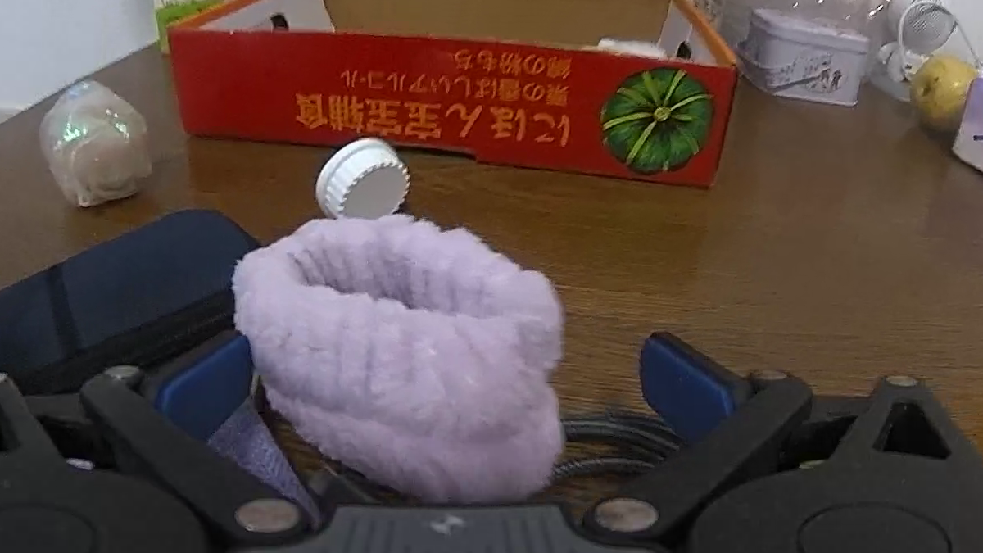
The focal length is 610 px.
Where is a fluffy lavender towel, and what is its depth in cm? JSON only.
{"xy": [405, 346], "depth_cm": 11.4}
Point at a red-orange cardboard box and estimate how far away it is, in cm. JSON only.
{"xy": [496, 70], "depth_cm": 30.5}
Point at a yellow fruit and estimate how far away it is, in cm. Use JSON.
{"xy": [941, 84], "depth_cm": 38.6}
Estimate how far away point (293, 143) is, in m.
0.355
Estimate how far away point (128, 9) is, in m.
0.735
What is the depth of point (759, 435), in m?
0.069
